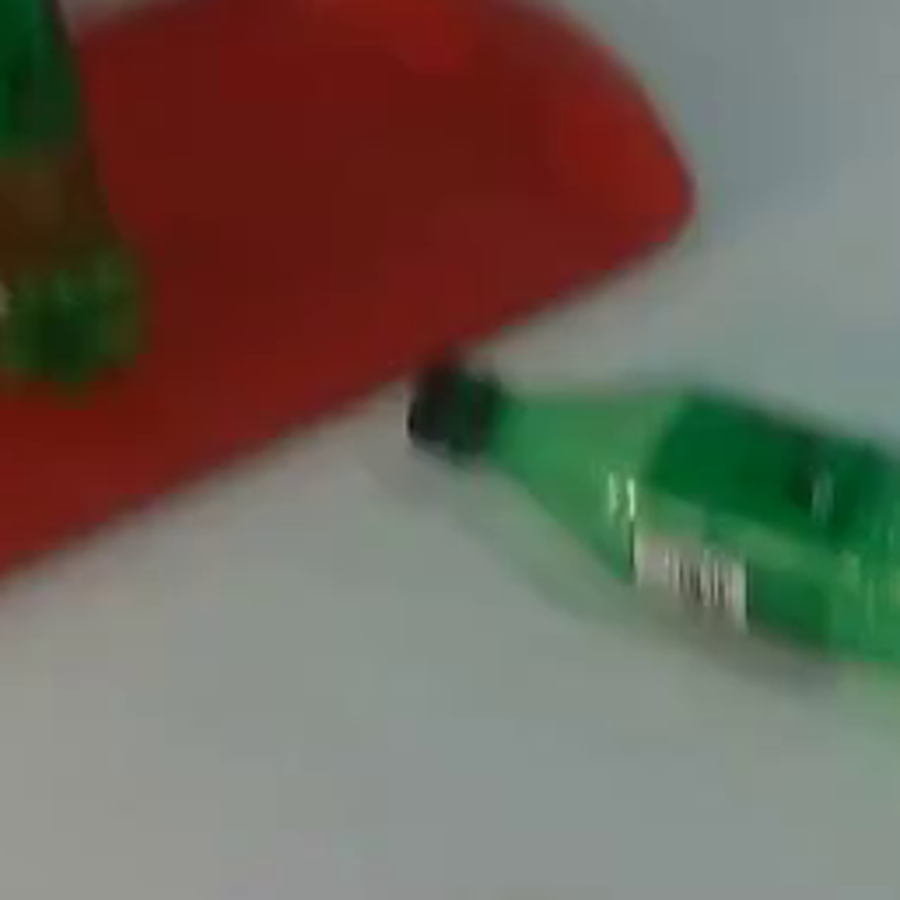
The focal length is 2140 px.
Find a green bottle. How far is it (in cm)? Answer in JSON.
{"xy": [779, 527], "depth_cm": 56.3}
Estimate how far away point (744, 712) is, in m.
0.57
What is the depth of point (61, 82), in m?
0.62
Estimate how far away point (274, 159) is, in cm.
77.7
